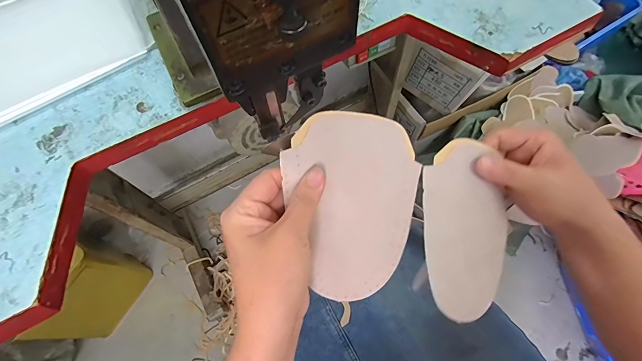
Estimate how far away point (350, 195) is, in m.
0.231
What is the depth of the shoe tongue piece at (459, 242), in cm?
25.3
